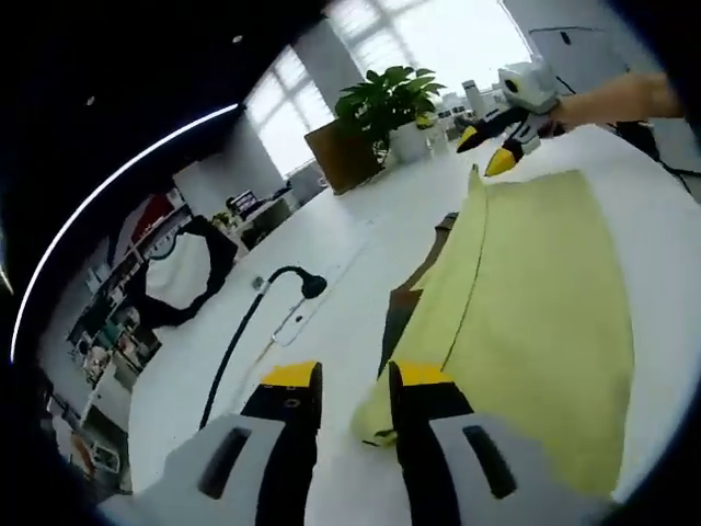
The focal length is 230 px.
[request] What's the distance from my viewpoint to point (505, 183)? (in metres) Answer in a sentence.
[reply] Relative to the camera, point (505, 183) sits at a depth of 0.288 meters.
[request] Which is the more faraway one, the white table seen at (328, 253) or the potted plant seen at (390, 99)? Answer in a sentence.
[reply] Of the two, the white table seen at (328, 253) and the potted plant seen at (390, 99), the farther is the potted plant.
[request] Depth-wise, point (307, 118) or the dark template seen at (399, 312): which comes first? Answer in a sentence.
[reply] From the camera's viewpoint, the closer of point (307, 118) and the dark template seen at (399, 312) is the dark template seen at (399, 312).
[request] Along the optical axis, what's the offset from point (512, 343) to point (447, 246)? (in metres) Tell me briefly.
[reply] Depth-wise, point (447, 246) exceeds point (512, 343) by 0.115 meters.
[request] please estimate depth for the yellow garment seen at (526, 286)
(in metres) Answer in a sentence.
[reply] Relative to the camera, the yellow garment seen at (526, 286) sits at a depth of 0.148 meters.
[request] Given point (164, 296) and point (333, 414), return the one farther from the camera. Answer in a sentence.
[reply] Of point (164, 296) and point (333, 414), the more distant from the viewpoint is point (164, 296).
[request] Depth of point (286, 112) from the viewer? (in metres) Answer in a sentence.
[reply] From the viewpoint of this photo, point (286, 112) is 2.858 meters away.
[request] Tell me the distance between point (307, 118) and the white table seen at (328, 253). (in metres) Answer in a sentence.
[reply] Measured in 3D, the distance from point (307, 118) to the white table seen at (328, 253) is 3.183 meters.
